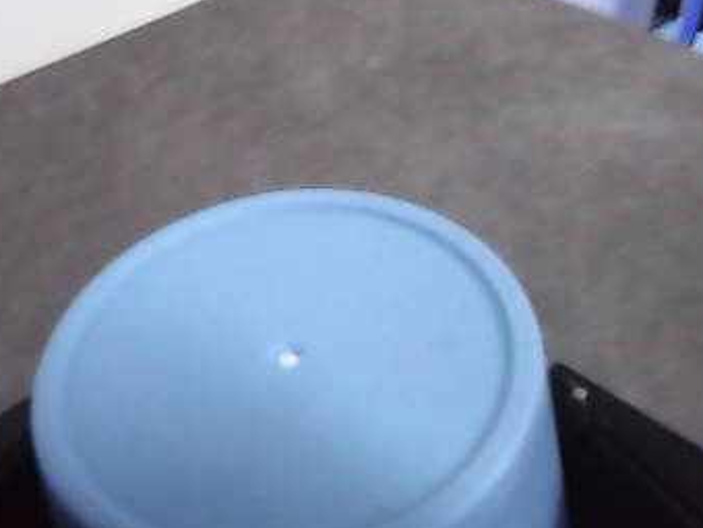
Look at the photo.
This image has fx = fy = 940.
Point (474, 177) and point (253, 466): which one is nearer to the camera? point (253, 466)
Would the inverted cup near (300, 437) be more than 5.7cm from the camera in this shot? Write 1 for yes and 0 for no. (Use 'not visible' if it's out of view.) 1
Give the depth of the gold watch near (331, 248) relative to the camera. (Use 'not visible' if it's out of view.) not visible
